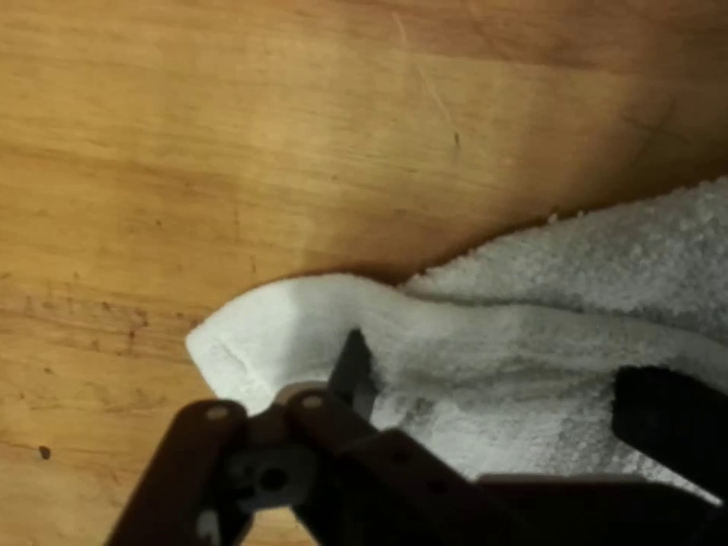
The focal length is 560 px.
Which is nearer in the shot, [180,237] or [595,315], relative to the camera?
[595,315]

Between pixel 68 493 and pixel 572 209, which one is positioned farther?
pixel 68 493

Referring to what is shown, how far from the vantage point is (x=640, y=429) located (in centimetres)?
12.9

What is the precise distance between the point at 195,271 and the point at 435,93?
85 mm

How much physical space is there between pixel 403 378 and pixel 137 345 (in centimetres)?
8.8

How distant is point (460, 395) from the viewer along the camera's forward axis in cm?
14.5

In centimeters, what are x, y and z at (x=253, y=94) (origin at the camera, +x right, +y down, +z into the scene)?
(-2.7, -4.4, 13.9)

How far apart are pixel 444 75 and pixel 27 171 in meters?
0.12

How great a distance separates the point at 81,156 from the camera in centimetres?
15.9

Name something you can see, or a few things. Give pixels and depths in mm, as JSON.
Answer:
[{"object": "towel", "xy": [496, 342], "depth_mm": 135}]

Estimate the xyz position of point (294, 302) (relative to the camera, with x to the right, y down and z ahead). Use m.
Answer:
(-0.019, 0.008, 0.154)

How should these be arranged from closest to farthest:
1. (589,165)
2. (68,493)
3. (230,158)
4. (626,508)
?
(626,508), (589,165), (230,158), (68,493)

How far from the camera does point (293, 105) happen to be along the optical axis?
13.8 cm

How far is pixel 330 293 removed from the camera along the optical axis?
0.493 ft

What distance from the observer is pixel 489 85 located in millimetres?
124

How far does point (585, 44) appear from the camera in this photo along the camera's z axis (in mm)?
116

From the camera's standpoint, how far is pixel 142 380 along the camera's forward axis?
0.606 feet

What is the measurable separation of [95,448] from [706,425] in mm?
192
